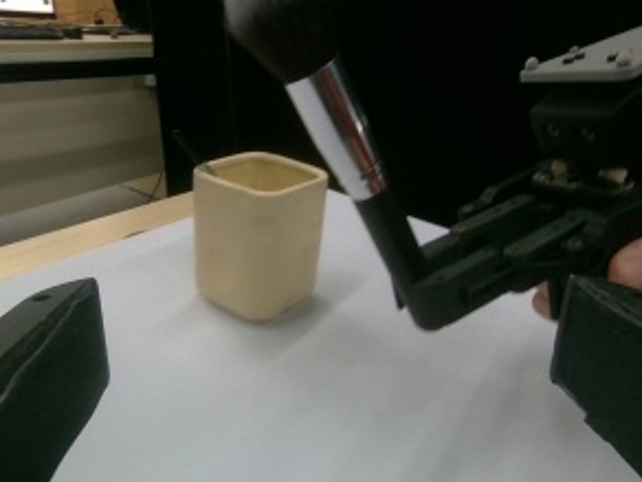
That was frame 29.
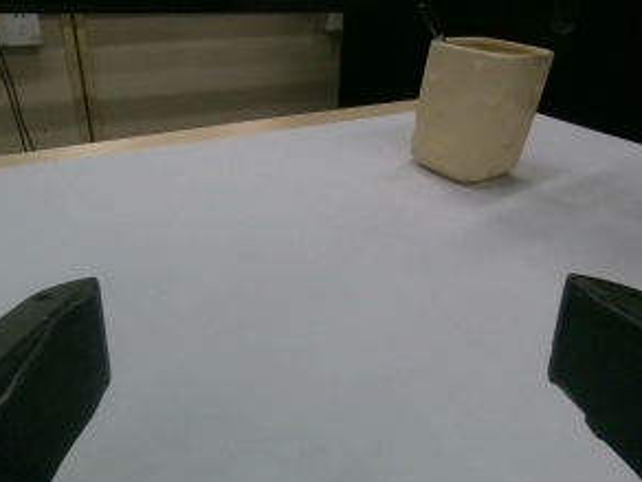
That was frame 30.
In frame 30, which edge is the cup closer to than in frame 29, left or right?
Right.
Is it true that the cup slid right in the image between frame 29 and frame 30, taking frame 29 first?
Yes.
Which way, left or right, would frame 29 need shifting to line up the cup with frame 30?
Right.
